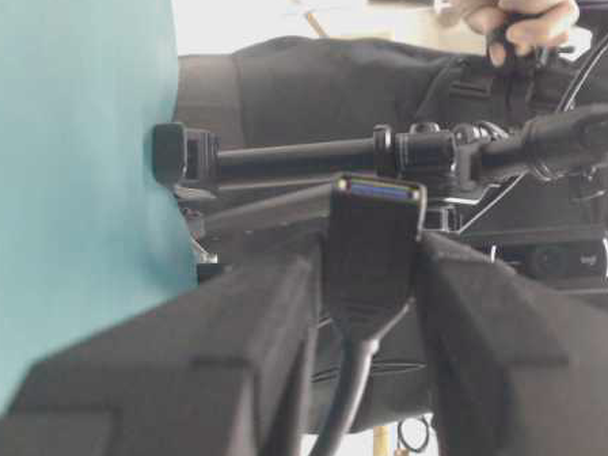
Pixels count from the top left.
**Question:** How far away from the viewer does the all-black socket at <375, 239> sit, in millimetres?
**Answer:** The all-black socket at <375, 239> sits about 159mm away.

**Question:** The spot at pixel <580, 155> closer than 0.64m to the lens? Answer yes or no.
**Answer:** Yes

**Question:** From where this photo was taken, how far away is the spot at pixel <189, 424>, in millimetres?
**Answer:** Roughly 74mm from the viewpoint.

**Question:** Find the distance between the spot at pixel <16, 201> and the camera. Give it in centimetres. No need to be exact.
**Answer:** About 36cm from the camera.

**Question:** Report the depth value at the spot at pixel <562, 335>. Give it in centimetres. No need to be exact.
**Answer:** Its depth is about 9cm.

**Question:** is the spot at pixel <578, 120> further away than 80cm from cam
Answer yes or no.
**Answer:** No

